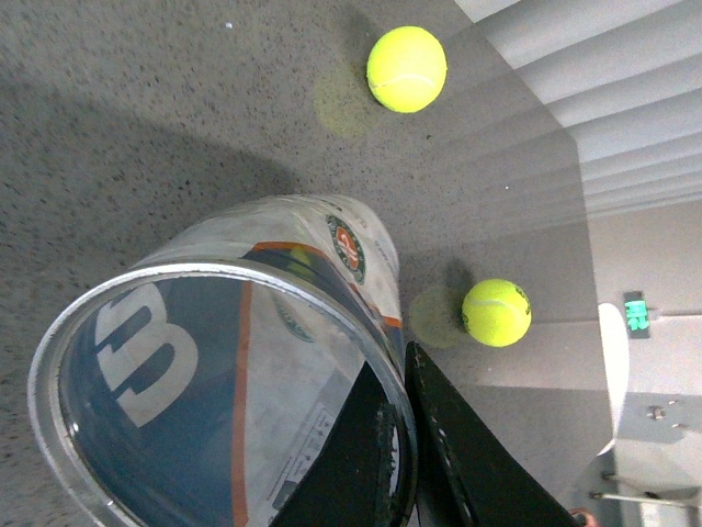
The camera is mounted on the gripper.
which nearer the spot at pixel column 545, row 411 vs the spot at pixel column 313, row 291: spot at pixel column 313, row 291
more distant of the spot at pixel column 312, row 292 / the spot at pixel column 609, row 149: spot at pixel column 609, row 149
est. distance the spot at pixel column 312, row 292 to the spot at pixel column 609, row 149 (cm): 101.6
